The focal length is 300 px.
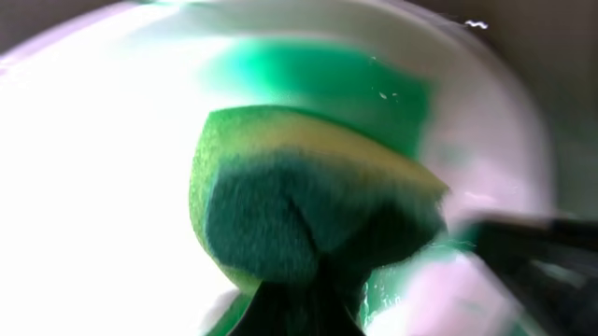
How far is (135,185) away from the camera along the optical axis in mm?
87

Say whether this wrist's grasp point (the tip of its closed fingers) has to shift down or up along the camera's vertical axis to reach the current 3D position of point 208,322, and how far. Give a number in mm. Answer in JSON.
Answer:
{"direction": "down", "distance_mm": 22}

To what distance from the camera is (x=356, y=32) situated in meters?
0.086

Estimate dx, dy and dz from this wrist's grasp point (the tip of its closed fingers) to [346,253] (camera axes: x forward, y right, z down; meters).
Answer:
(0.001, 0.016, -0.007)

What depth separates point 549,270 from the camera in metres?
0.116

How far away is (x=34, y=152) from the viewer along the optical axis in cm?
7.5

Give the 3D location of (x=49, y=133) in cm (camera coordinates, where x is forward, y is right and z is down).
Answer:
(7.5, -6.2, -0.9)

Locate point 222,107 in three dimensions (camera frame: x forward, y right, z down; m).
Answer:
(0.084, -0.021, -0.017)

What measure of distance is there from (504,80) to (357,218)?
7.2 centimetres

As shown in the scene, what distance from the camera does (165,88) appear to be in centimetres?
7.8

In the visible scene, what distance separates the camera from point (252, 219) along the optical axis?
9.0 centimetres

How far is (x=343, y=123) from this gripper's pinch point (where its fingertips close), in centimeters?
5.0

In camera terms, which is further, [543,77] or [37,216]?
[543,77]

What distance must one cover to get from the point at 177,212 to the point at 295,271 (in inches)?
1.59

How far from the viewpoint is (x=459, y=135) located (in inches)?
4.30

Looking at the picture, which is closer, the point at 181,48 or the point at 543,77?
the point at 181,48

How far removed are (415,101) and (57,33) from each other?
98mm

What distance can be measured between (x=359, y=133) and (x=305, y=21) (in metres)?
0.037

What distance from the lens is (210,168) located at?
0.293 feet

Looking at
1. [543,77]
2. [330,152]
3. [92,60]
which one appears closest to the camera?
[92,60]

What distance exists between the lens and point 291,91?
87mm

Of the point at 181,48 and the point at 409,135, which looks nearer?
the point at 181,48

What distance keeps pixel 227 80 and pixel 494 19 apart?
0.087m

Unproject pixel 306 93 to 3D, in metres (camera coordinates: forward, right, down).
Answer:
(0.089, 0.002, -0.022)

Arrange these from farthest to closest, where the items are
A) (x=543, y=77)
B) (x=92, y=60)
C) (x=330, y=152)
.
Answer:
(x=543, y=77), (x=330, y=152), (x=92, y=60)

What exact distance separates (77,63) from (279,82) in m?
0.049

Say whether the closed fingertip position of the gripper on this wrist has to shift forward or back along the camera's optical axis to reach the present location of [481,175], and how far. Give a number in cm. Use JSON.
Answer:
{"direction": "forward", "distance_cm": 2.5}
